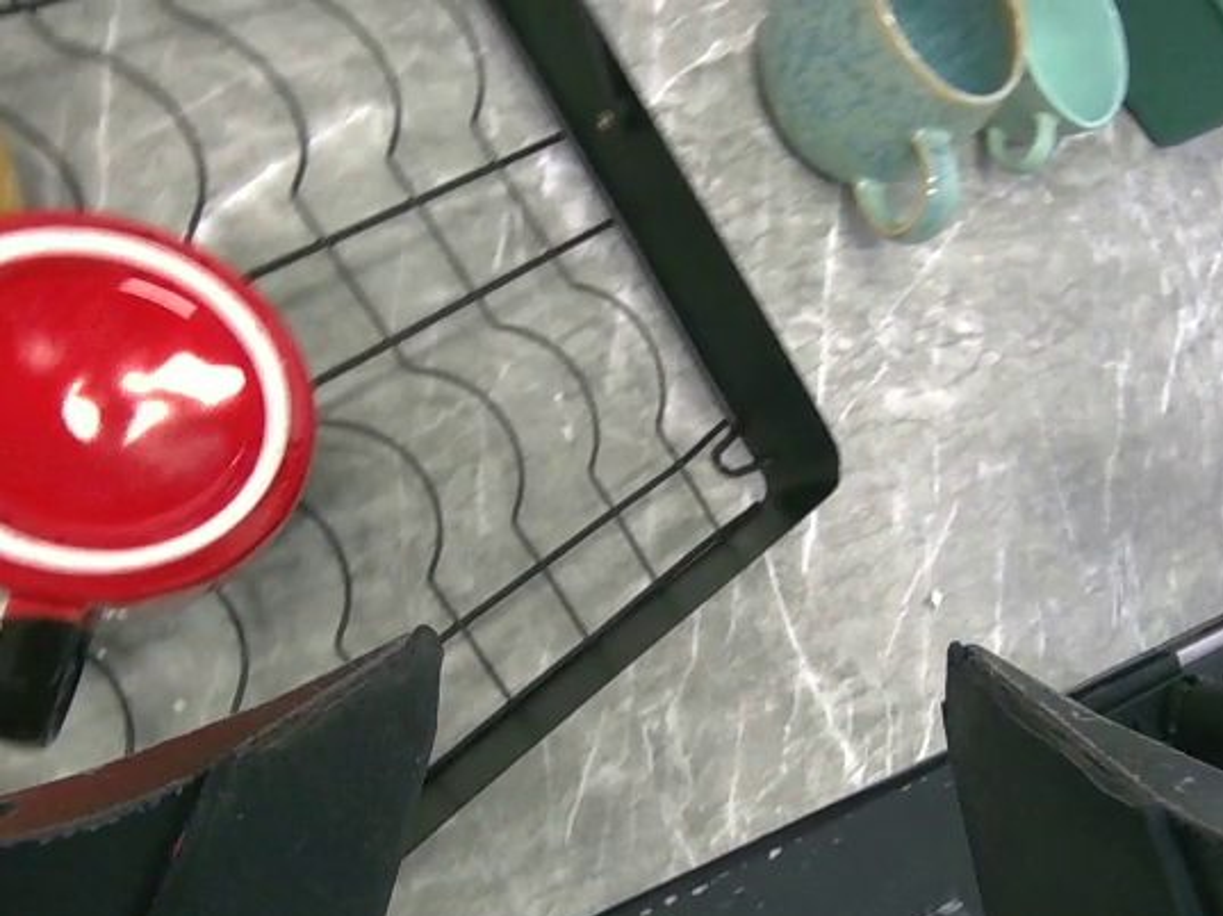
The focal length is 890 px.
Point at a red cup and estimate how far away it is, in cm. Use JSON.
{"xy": [153, 377], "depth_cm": 18.5}
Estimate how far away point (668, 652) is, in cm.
36.7
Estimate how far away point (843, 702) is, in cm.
41.2
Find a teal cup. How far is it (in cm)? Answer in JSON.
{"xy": [873, 85], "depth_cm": 36.7}
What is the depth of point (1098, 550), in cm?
52.2
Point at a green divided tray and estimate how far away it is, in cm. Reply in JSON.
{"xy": [1196, 74], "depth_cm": 53.9}
